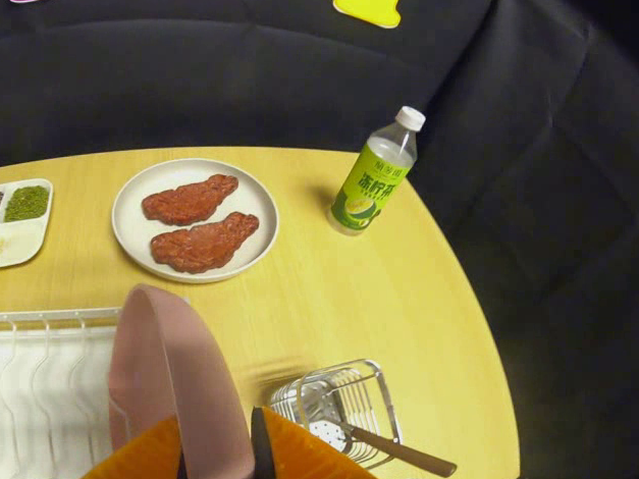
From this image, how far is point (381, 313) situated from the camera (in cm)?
39.9

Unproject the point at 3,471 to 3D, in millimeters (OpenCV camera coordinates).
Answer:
(-268, 240, 118)

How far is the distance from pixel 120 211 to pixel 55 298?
143 millimetres

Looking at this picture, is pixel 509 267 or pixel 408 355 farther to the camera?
pixel 509 267

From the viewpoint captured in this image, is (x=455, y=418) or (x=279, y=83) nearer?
(x=455, y=418)

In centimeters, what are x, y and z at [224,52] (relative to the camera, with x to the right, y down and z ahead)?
(-12.3, -35.0, 44.3)

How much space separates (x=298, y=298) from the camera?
37.2 centimetres

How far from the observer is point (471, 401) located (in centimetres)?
36.1

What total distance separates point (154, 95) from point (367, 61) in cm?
40.5

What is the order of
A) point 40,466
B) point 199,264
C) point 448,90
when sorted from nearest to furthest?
point 40,466 < point 199,264 < point 448,90

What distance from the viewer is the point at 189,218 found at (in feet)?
1.222

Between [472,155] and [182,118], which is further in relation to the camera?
[472,155]

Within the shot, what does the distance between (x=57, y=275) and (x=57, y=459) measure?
0.747 feet

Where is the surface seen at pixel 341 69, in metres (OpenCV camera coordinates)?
(0.066, -0.373, 0.569)

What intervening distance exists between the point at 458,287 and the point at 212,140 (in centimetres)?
51.5

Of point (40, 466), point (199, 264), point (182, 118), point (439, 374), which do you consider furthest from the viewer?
point (182, 118)

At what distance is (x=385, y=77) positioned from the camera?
628mm

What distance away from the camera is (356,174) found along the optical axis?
39.9 cm

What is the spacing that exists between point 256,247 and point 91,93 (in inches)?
15.13

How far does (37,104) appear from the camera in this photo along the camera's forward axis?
0.338 meters

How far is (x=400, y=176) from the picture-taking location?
37.9cm

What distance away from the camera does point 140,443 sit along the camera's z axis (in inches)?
3.20

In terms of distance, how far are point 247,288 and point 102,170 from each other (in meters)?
0.297
